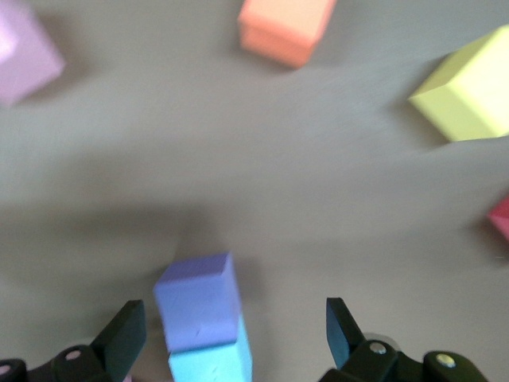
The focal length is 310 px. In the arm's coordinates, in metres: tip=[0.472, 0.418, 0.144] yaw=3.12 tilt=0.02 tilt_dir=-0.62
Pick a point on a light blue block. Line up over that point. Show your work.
Light blue block: pixel (225, 362)
Going straight down, the gripper lands at: (247, 236)
Offset right in the image ≈ -0.018 m
Offset up in the image ≈ -0.094 m
Image right, in the arm's axes = (cos(yaw), sin(yaw)) = (cos(3.12), sin(3.12)) = (-1.000, 0.022)
Image up, in the arm's axes = (-sin(yaw), cos(yaw)) = (-0.022, -1.000)
Move = offset right * image right + offset up * image up = -0.018 * (-1.000, 0.022) + (-0.094) * (-0.022, -1.000) = (0.020, 0.094) m
New position = tip + move = (0.472, 0.418) + (0.020, 0.094) = (0.492, 0.512) m
Distance to move = sqrt(0.020^2 + 0.094^2) = 0.096 m
Lined up before the move (within 0.02 m)? 0.096 >= 0.02, so no
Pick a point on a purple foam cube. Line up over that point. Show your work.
Purple foam cube: pixel (196, 290)
Going straight down, the gripper lands at: (247, 236)
Offset right in the image ≈ -0.040 m
Offset up in the image ≈ -0.030 m
Image right, in the arm's axes = (cos(yaw), sin(yaw)) = (cos(3.12), sin(3.12)) = (-1.000, 0.022)
Image up, in the arm's axes = (-sin(yaw), cos(yaw)) = (-0.022, -1.000)
Move = offset right * image right + offset up * image up = -0.040 * (-1.000, 0.022) + (-0.030) * (-0.022, -1.000) = (0.041, 0.029) m
New position = tip + move = (0.472, 0.418) + (0.041, 0.029) = (0.513, 0.447) m
Distance to move = sqrt(0.041^2 + 0.029^2) = 0.050 m
Lined up before the move (within 0.02 m)? 0.050 >= 0.02, so no
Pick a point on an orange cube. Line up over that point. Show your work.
Orange cube: pixel (283, 31)
Going straight down, the gripper lands at: (247, 236)
Offset right in the image ≈ 0.031 m
Offset up in the image ≈ 0.172 m
Image right, in the arm's axes = (cos(yaw), sin(yaw)) = (cos(3.12), sin(3.12)) = (-1.000, 0.022)
Image up, in the arm's axes = (-sin(yaw), cos(yaw)) = (-0.022, -1.000)
Move = offset right * image right + offset up * image up = 0.031 * (-1.000, 0.022) + 0.172 * (-0.022, -1.000) = (-0.035, -0.171) m
New position = tip + move = (0.472, 0.418) + (-0.035, -0.171) = (0.437, 0.247) m
Distance to move = sqrt((-0.035)^2 + (-0.171)^2) = 0.175 m
Lined up before the move (within 0.02 m)? 0.175 >= 0.02, so no
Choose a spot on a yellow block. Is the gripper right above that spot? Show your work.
Yellow block: pixel (464, 99)
Going straight down, the gripper lands at: (247, 236)
Offset right in the image ≈ 0.173 m
Offset up in the image ≈ 0.124 m
Image right, in the arm's axes = (cos(yaw), sin(yaw)) = (cos(3.12), sin(3.12)) = (-1.000, 0.022)
Image up, in the arm's axes = (-sin(yaw), cos(yaw)) = (-0.022, -1.000)
Move = offset right * image right + offset up * image up = 0.173 * (-1.000, 0.022) + 0.124 * (-0.022, -1.000) = (-0.176, -0.120) m
New position = tip + move = (0.472, 0.418) + (-0.176, -0.120) = (0.296, 0.298) m
Distance to move = sqrt((-0.176)^2 + (-0.120)^2) = 0.213 m
Lined up (within 0.02 m)? 0.213 >= 0.02, so no
